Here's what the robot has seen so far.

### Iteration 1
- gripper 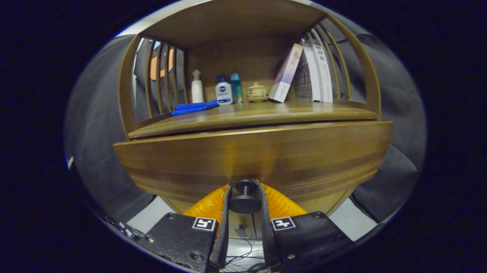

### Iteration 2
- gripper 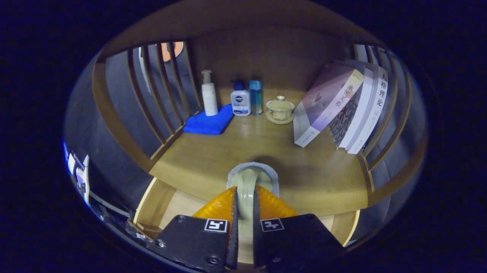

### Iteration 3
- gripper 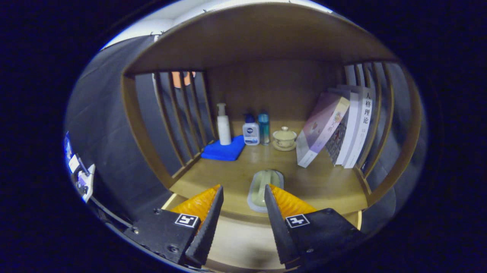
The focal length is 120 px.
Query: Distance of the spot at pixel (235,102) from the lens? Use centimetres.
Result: 45.0 cm
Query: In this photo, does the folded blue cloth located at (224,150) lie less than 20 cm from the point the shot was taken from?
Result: no
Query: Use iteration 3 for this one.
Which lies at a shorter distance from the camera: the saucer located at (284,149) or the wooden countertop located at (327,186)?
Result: the wooden countertop
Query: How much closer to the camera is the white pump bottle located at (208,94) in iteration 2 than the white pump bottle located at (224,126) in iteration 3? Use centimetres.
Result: 10.2 cm
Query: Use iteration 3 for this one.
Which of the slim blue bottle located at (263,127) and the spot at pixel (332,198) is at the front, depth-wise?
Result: the spot at pixel (332,198)
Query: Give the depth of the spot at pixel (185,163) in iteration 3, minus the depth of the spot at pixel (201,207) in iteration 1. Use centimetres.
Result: 27.3 cm
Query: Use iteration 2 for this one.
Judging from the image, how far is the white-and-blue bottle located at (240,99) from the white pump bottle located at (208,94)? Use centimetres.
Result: 10.8 cm
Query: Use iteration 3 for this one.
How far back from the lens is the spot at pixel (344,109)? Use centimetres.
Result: 20.6 cm
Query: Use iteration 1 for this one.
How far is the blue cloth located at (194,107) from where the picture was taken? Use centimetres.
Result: 35.6 cm
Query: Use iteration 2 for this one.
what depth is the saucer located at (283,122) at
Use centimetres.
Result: 33.2 cm
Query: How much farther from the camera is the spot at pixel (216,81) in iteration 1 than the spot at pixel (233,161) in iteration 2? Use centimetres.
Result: 19.4 cm
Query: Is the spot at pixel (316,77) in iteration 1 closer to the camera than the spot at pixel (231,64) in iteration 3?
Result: yes
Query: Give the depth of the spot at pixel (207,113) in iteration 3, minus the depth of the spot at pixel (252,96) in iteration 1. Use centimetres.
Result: 8.9 cm
